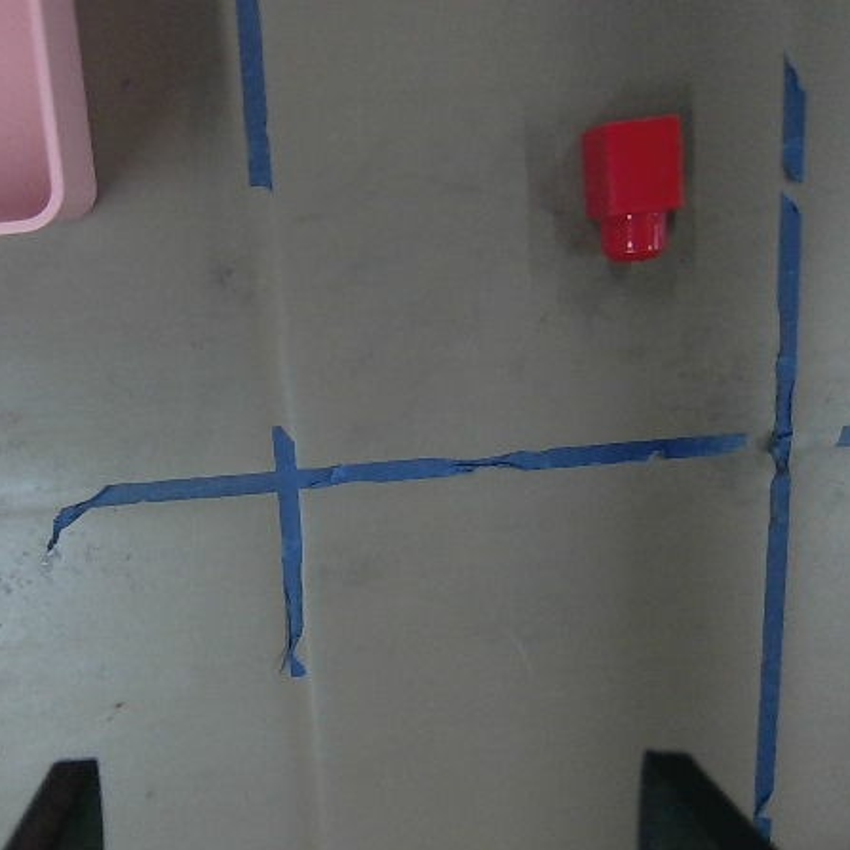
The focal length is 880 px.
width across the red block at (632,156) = 4 centimetres
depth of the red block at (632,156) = 36 centimetres
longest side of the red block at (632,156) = 6 centimetres
